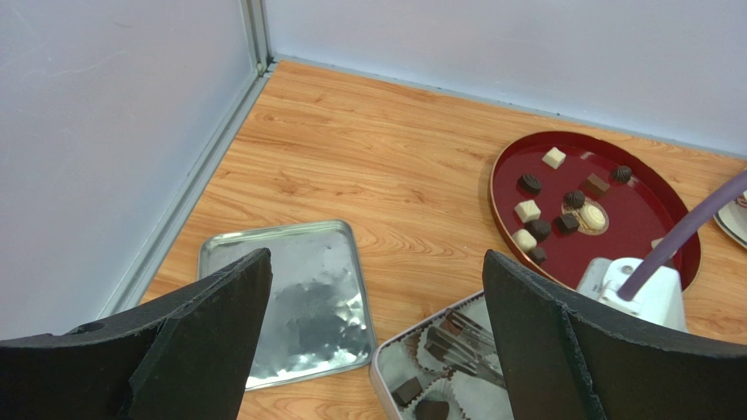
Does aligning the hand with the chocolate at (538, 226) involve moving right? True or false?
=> true
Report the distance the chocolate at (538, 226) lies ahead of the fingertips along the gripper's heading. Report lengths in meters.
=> ~0.237m
